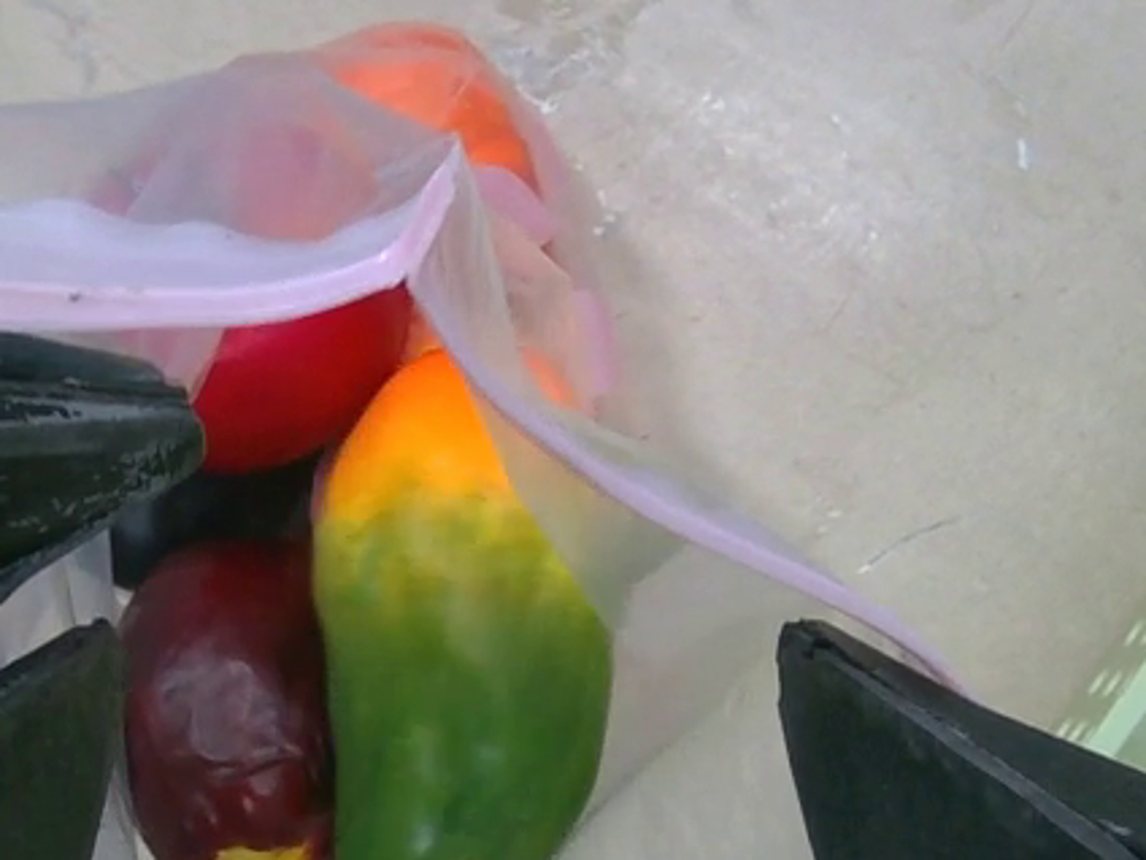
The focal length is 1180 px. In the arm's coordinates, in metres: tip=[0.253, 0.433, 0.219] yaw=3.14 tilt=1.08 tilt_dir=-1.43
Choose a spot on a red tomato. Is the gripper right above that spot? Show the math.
Red tomato: pixel (295, 377)
Going straight down, the gripper lands at: (565, 687)
Gap right in the picture: about -0.054 m
Gap up in the picture: about 0.065 m
Picture right, in the arm's axes = (cos(yaw), sin(yaw)) = (cos(3.14), sin(3.14)) = (-1.000, 0.002)
Picture up, in the arm's axes = (-sin(yaw), cos(yaw)) = (-0.002, -1.000)
Move = gap right * picture right + gap up * picture up = -0.054 * (-1.000, 0.002) + 0.065 * (-0.002, -1.000) = (0.054, -0.065) m
New position = tip + move = (0.253, 0.433) + (0.054, -0.065) = (0.307, 0.368) m
Distance to move = sqrt(0.054^2 + (-0.065)^2) = 0.085 m
Lined up (within 0.02 m)? 0.085 >= 0.02, so no
